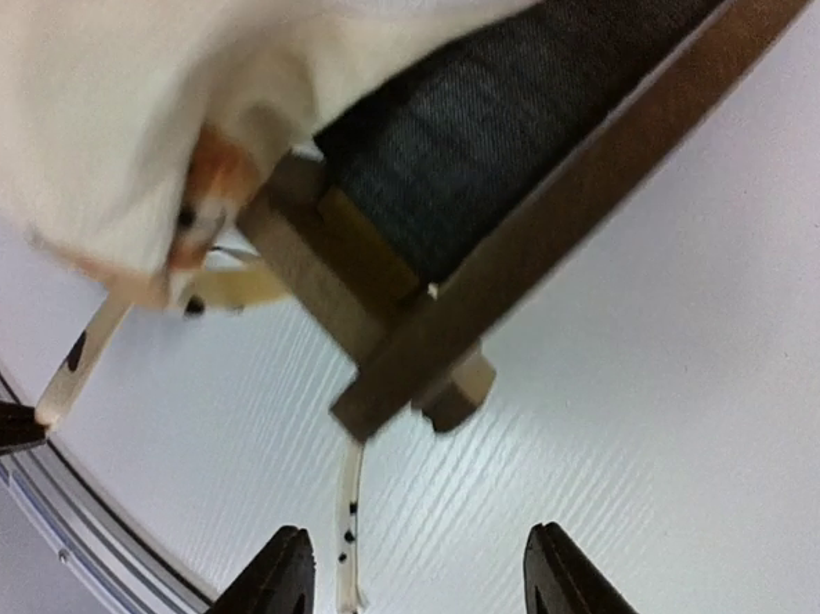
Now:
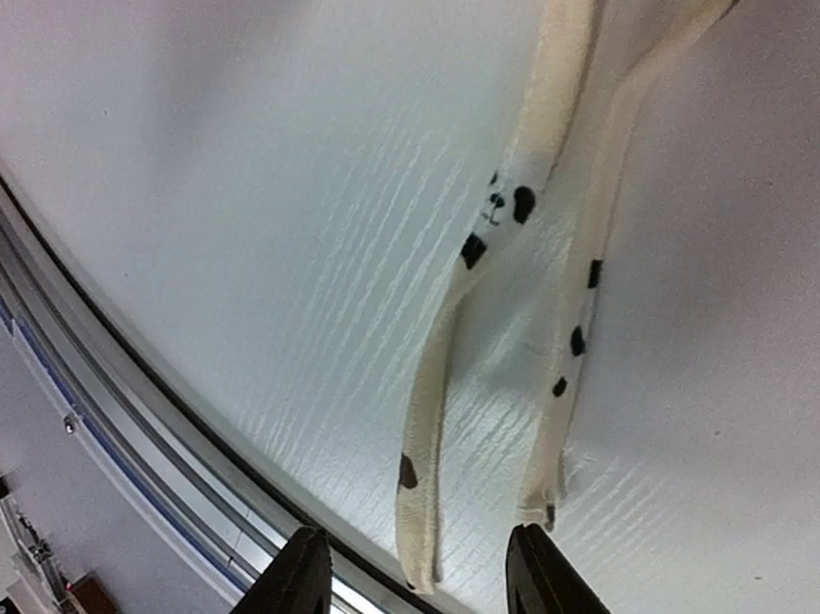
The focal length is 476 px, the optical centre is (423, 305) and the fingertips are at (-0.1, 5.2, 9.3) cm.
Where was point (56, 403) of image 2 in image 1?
[51, 543]
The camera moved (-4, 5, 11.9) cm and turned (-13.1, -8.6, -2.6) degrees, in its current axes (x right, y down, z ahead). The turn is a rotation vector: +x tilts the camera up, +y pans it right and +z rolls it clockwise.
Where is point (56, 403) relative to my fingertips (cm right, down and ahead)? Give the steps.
Same point in image 1: (51, 543)
Lens distortion: too large to triangulate
Estimated depth ≈ 21.9 cm
Right of the camera ≈ -21.7 cm
Down from the camera ≈ 5.8 cm
Offset = (right, down, depth) − fingertips = (-21.7, 5.8, 21.9) − (-0.1, 5.2, 9.3) = (-21.6, 0.6, 12.6) cm
Between the fingers? no
